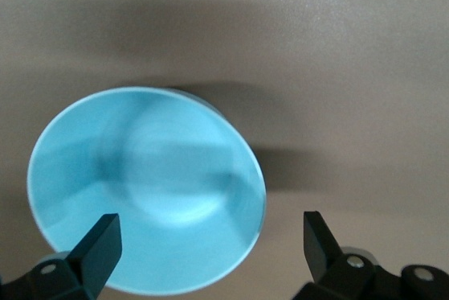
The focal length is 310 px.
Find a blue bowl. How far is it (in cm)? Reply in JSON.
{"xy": [152, 155], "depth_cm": 19.9}
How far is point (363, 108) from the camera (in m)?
0.188
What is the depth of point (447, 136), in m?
0.193
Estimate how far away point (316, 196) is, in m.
0.206
